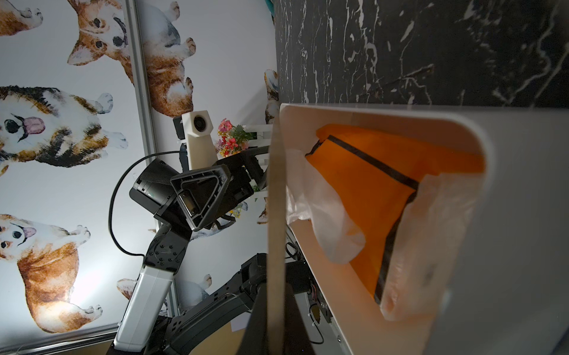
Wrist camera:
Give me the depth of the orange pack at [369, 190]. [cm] 12.2 cm
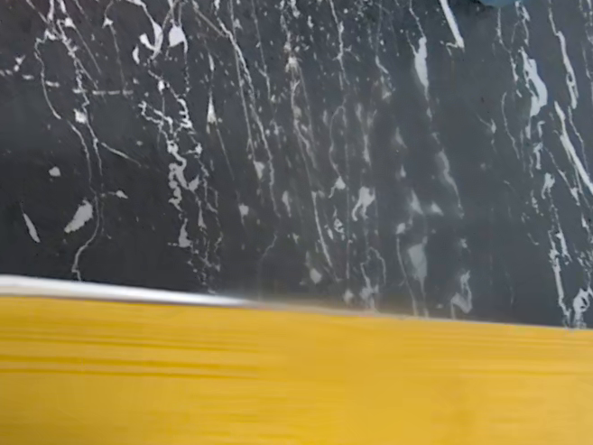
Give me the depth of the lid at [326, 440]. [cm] 12.5 cm
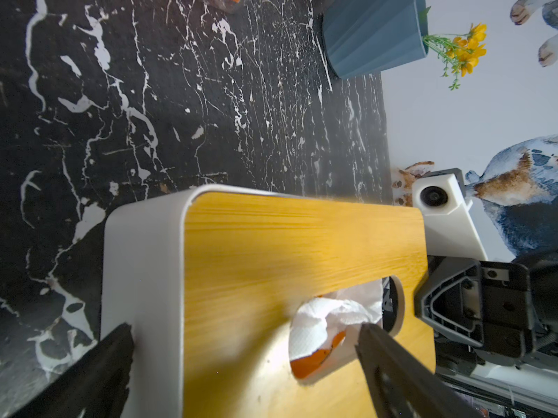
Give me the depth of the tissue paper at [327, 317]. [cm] 12.8 cm
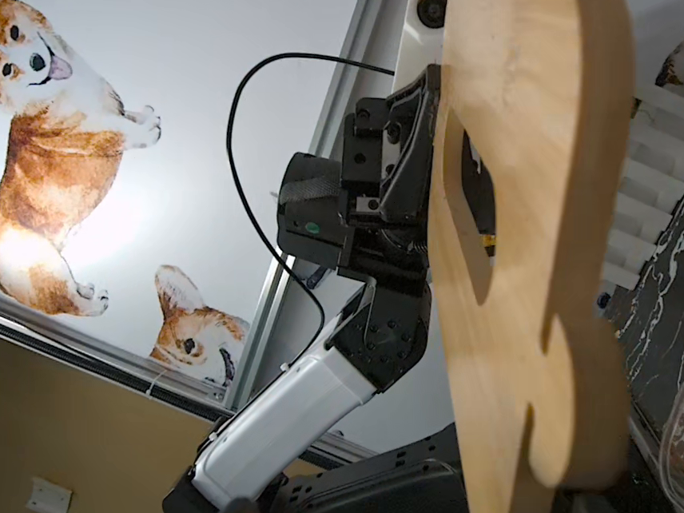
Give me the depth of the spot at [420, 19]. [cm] 32.4 cm
